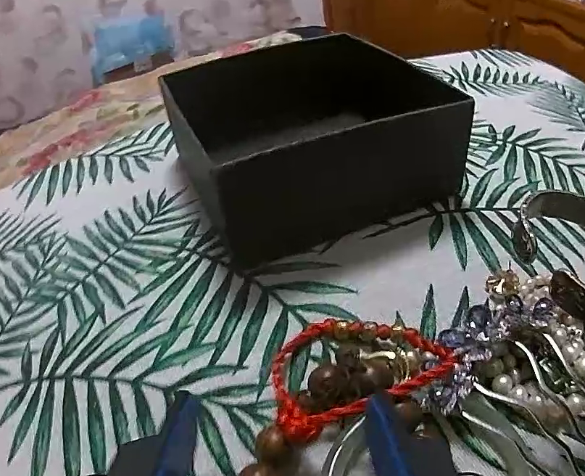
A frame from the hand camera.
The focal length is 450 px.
depth reading for the spot at pixel x=487, y=403 (inches) = 5.4
camera depth of the spot at pixel x=240, y=27 (inches) = 76.8
viewer distance to the spot at pixel x=584, y=63 (inches) = 39.2
less depth (the spot at pixel x=209, y=64 vs the spot at pixel x=43, y=11) = spot at pixel x=209, y=64
distance camera to the spot at pixel x=254, y=354 (inches) = 6.6
